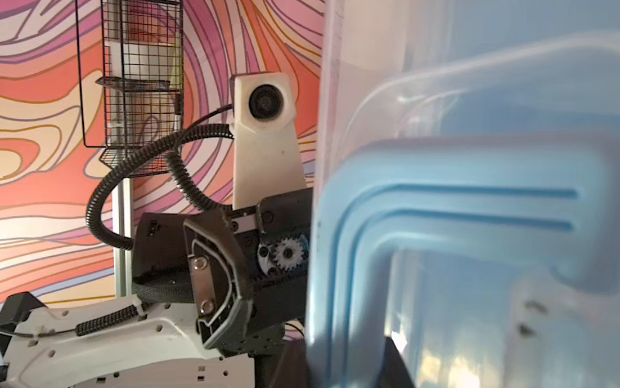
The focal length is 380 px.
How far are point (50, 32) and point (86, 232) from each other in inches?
13.25

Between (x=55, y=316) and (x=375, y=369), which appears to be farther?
(x=55, y=316)

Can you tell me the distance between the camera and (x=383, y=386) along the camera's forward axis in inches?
2.81

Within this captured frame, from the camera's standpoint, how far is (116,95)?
2.019 ft

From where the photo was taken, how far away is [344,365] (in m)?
0.075

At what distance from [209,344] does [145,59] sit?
50.8 cm

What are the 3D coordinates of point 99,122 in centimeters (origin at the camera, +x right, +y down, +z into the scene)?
(-36.9, -12.3, 69.0)

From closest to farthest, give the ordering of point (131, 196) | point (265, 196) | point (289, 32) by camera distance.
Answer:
1. point (265, 196)
2. point (289, 32)
3. point (131, 196)

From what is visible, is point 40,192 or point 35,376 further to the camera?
point 40,192

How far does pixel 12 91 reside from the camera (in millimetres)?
652

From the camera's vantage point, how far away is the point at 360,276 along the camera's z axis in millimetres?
73

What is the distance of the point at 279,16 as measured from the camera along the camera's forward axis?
2.272 feet

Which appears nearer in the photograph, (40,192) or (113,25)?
(113,25)

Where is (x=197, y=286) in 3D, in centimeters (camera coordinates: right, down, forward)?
(-6.1, 4.6, 22.2)

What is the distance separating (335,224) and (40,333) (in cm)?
41.0

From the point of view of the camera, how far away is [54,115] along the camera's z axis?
0.675 metres

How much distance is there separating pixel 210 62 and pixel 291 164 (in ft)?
1.724

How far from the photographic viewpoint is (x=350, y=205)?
7.2 centimetres

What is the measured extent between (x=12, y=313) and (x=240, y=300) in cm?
34.6

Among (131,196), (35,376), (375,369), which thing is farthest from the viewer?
(131,196)

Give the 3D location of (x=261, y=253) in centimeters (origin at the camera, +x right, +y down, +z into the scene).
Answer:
(-2.8, 3.2, 23.8)

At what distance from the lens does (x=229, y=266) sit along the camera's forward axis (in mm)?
190

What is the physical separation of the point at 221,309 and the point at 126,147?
1.786ft
